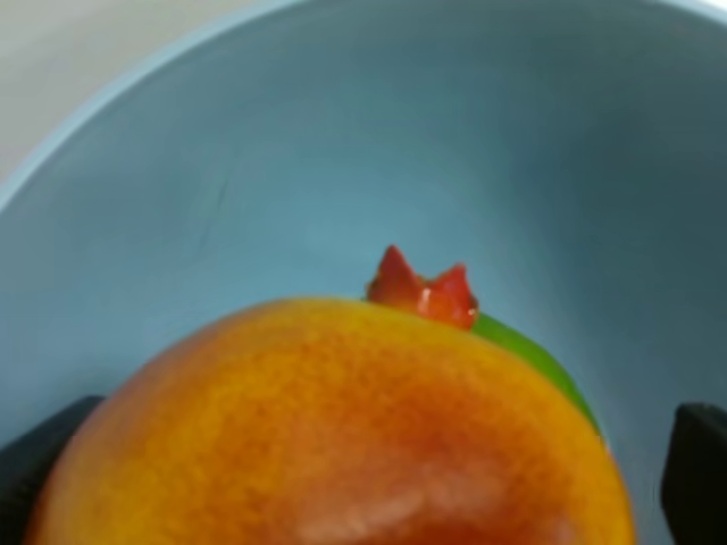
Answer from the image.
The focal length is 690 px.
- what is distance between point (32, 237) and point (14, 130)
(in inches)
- 2.8 inches or so.
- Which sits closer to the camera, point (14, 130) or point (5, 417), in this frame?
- Going with point (5, 417).
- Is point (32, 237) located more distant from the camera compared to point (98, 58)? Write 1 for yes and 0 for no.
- 0
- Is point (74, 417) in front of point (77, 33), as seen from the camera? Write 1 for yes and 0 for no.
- 1
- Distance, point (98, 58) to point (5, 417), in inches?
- Roughly 3.8 inches.
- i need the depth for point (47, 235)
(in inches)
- It's about 5.2 inches away.
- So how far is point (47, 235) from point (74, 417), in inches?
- approx 1.6 inches
